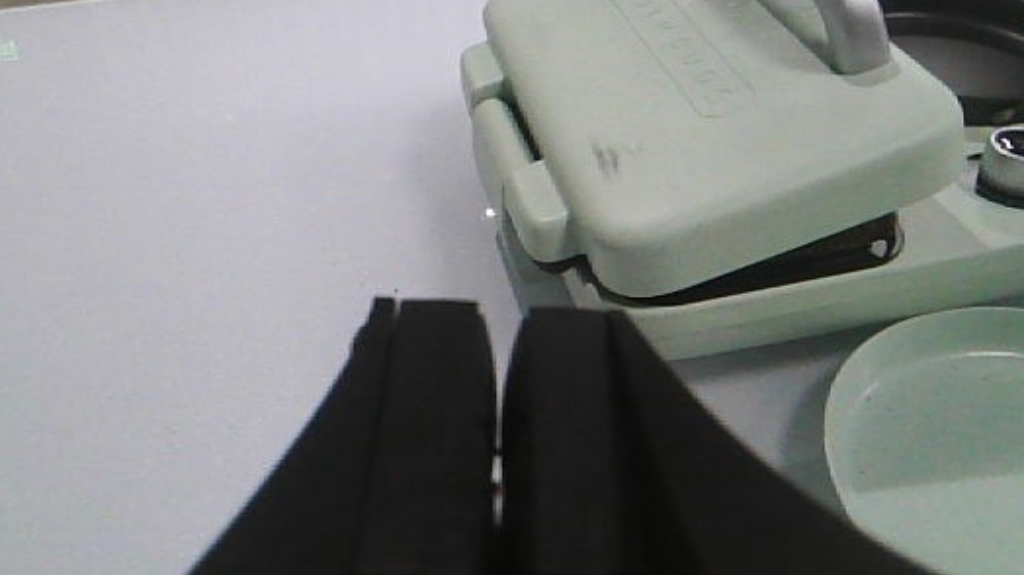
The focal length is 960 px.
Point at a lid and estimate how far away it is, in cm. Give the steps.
Pixel: (671, 132)
Edges: (483, 180), (884, 31)
Size in the image = √((884 - 483)² + (180 - 31)²) = 428 px
Real size ≈ 20.1 cm
Depth = focal length × real size / size in the image = 960 × 20.1 / 428 = 45.1 cm
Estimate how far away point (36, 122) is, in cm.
67.5
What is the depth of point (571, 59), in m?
0.488
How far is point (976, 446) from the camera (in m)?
0.392
